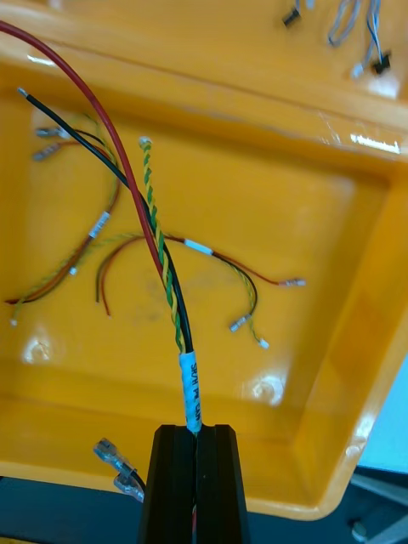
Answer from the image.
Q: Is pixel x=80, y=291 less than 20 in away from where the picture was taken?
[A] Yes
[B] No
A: [A]
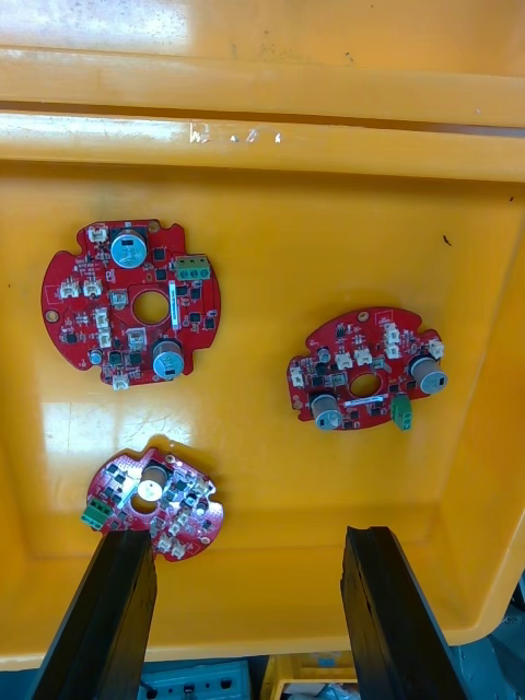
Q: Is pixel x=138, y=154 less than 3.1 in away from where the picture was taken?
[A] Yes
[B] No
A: [B]
